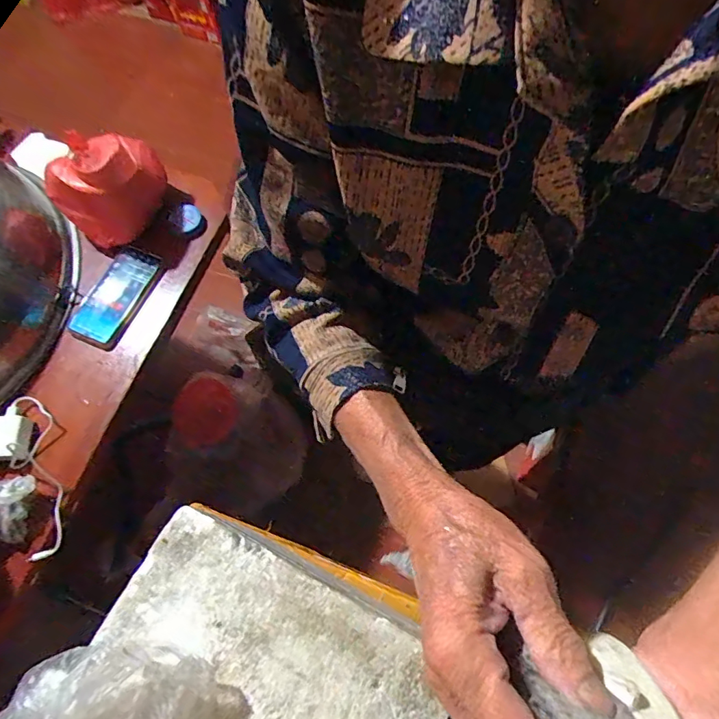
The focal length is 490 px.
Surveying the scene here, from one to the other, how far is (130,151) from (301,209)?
61.4 centimetres

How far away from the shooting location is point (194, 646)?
402 mm

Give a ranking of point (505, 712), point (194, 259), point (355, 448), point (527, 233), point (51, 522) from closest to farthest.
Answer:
point (505, 712) < point (527, 233) < point (355, 448) < point (51, 522) < point (194, 259)

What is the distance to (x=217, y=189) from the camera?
0.968 meters

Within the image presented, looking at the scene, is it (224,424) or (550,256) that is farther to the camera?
(224,424)

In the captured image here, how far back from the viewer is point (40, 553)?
652mm

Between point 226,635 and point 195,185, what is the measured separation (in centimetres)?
76.1

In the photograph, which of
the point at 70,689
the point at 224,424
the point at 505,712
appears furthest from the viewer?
the point at 224,424

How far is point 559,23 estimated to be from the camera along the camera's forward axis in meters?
0.146

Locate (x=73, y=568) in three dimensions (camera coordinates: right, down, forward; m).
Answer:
(-0.422, 0.308, 0.719)

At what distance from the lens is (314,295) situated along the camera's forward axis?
33.4cm

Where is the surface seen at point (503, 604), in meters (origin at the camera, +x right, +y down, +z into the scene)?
(0.063, 0.107, 0.213)

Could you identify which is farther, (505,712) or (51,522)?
(51,522)

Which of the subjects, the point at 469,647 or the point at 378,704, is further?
the point at 378,704

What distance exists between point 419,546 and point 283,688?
0.245 m

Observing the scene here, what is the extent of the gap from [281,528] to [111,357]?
0.570 m

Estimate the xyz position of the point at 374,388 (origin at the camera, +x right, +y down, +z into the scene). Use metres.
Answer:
(0.010, 0.018, 0.308)

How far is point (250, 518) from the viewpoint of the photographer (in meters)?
1.036

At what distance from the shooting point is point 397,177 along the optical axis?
240 mm

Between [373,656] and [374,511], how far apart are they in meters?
0.891

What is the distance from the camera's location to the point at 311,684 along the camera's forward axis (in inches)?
15.26

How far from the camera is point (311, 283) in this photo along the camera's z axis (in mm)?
335

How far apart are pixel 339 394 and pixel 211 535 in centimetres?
22.7
